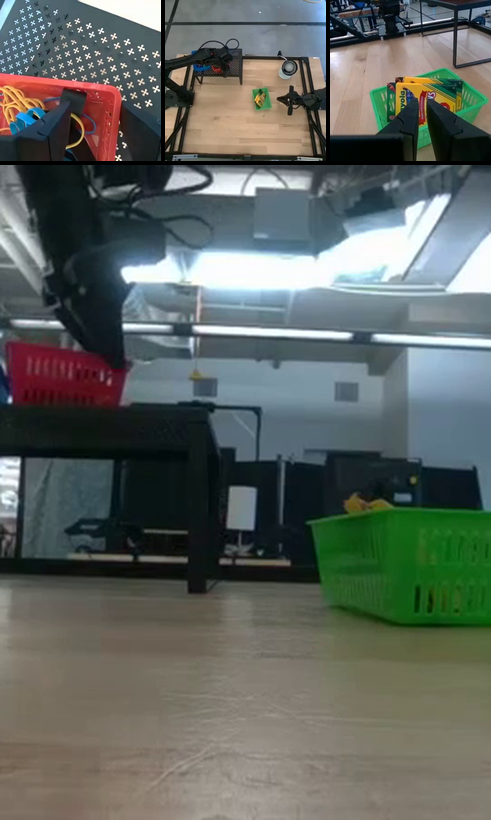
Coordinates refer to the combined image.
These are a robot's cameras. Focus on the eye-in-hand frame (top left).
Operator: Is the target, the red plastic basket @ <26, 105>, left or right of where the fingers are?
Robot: The answer is left.
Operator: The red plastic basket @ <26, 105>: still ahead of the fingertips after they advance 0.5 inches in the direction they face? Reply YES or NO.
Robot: YES
